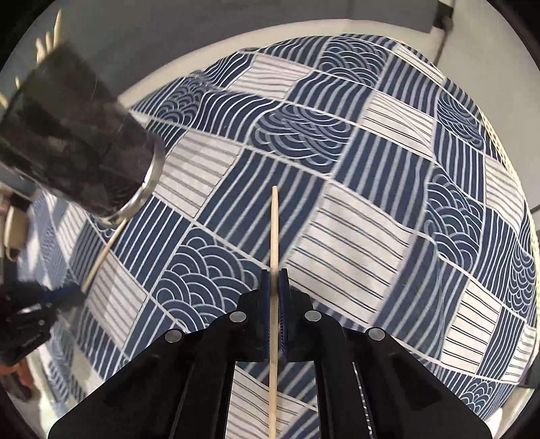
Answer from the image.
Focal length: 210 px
(1) The blue-and-white cloth seen at x=371, y=209 is how far from the camera? Roughly is fine.
Solution: approx. 14 cm
(2) Is the separation between pixel x=426, y=155 and the camera under 6.3 cm? (yes/no)
Solution: no
(3) Say how far the chopstick seen at x=274, y=242 is from the blue-and-white cloth seen at x=371, y=209. Roughly is fine.
Solution: approx. 7 cm
(4) Tell me the distance between the camera and the chopstick seen at x=274, y=242. Roughly is fine.
Solution: approx. 14 cm
(5) Guess how far pixel x=168, y=256 is from the lens. Roughly is fine.
Solution: approx. 15 cm
(6) camera to pixel x=293, y=262 distance pls
Roughly is fine.
Solution: approx. 13 cm
